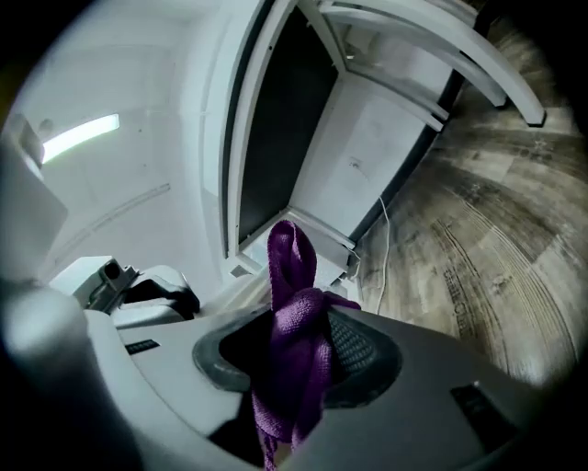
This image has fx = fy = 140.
Depth of the point at (x=361, y=344) from the viewer? 57 mm
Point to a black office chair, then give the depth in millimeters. not in this picture
What's the range from the camera to the point at (x=333, y=183)? 1031 mm
Roughly how much farther back than the cloth at (x=294, y=322) is the point at (x=380, y=150)? 687 mm
